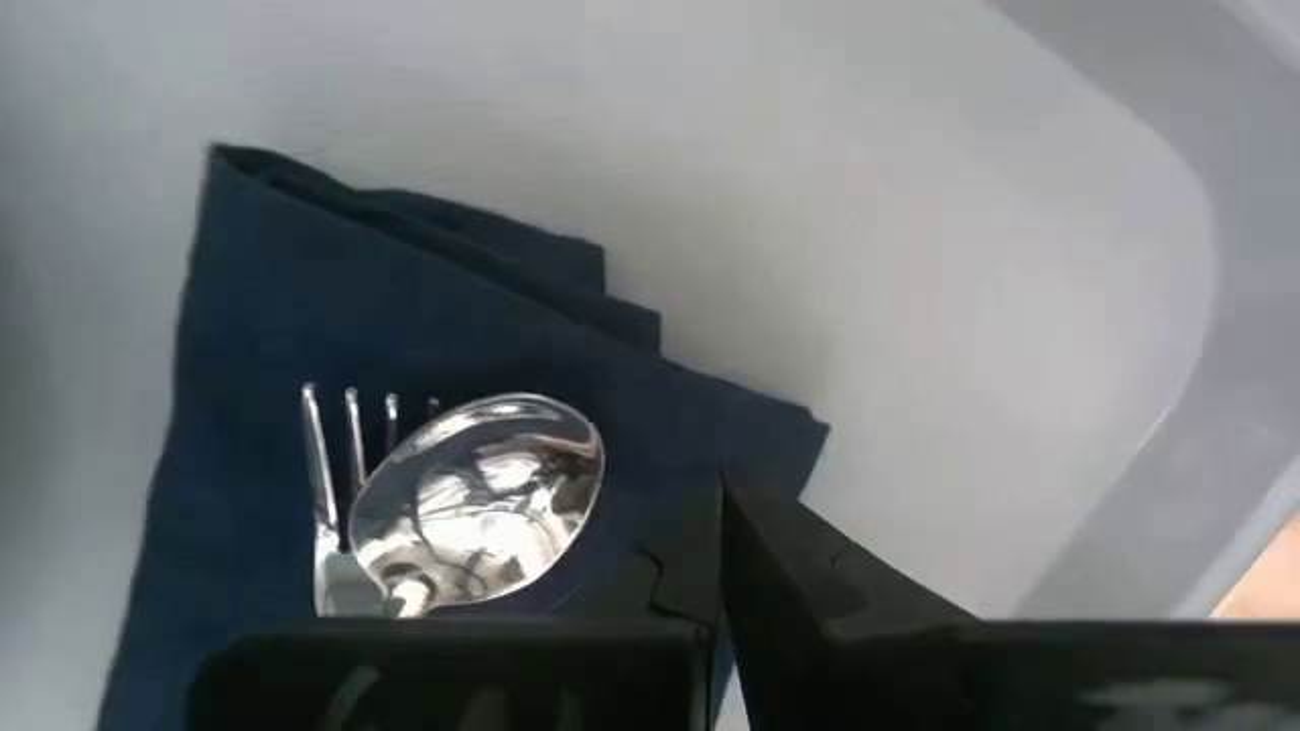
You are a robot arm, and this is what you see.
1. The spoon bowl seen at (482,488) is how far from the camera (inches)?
4.7 in
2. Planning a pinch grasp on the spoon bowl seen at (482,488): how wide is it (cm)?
4.8 cm
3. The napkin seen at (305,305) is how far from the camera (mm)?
116 mm
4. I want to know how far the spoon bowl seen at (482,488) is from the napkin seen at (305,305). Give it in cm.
4.5 cm
